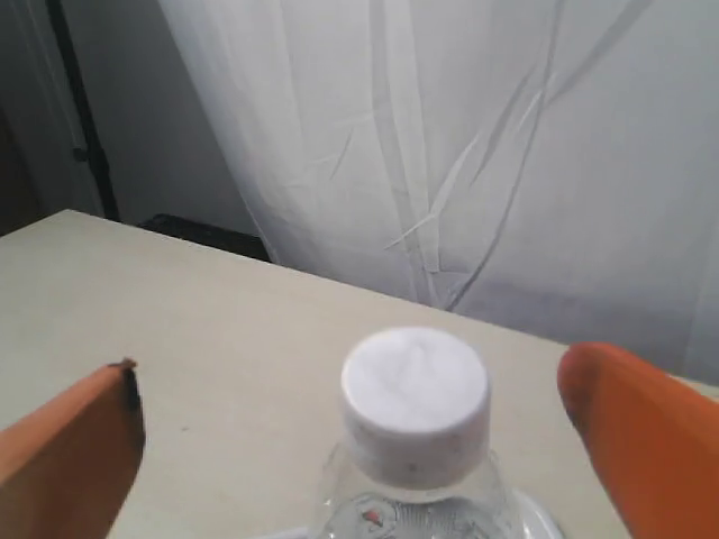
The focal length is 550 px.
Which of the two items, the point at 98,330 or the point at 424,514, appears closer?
the point at 424,514

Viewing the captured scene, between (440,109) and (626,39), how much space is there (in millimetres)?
165

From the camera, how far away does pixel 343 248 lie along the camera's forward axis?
2.233 feet

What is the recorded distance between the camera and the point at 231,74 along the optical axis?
2.149 ft

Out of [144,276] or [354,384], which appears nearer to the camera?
[354,384]

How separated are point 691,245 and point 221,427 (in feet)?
1.34

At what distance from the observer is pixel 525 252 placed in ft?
1.80

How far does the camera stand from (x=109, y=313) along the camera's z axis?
1.931ft

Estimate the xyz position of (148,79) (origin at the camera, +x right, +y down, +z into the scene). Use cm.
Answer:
(-35.5, -28.5, 94.7)

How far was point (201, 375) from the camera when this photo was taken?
494 millimetres

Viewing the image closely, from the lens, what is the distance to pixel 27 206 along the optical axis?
1374 mm

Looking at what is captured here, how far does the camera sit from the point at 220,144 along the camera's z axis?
0.74 meters

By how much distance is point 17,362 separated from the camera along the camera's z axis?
52.6 cm

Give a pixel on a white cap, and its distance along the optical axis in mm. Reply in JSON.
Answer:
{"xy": [416, 398], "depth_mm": 132}

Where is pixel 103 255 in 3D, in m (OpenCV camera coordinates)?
(-0.322, 0.011, 0.707)

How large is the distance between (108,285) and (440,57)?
442 mm

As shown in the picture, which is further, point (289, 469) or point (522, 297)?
point (522, 297)

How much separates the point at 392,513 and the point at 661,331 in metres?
0.46
